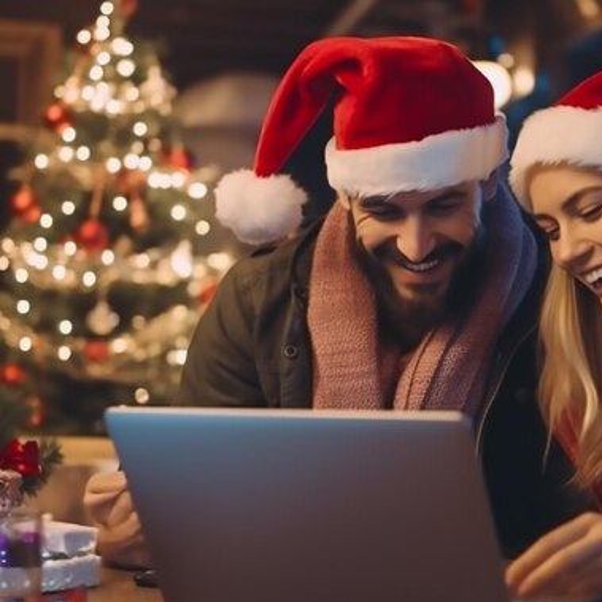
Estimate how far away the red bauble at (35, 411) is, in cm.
484.2
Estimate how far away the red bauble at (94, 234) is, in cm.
493.8
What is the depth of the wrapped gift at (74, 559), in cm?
161.0
